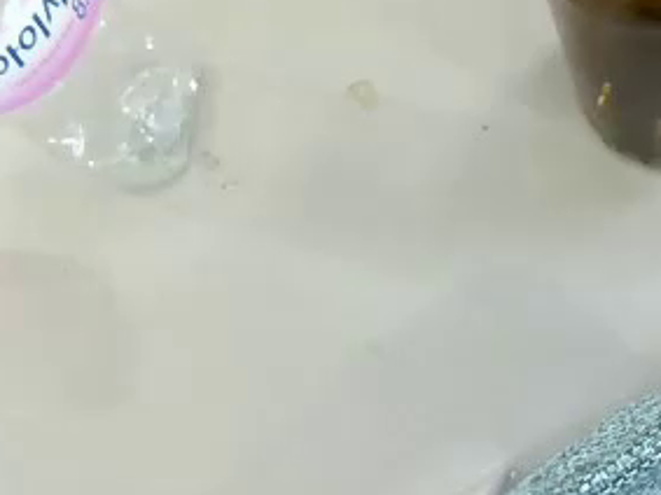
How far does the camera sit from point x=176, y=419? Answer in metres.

0.283 m

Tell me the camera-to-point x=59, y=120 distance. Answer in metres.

0.245 m

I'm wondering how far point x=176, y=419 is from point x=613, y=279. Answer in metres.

0.151 m

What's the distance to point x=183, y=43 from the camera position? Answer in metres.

0.314 m

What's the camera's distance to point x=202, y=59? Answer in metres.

0.309 m

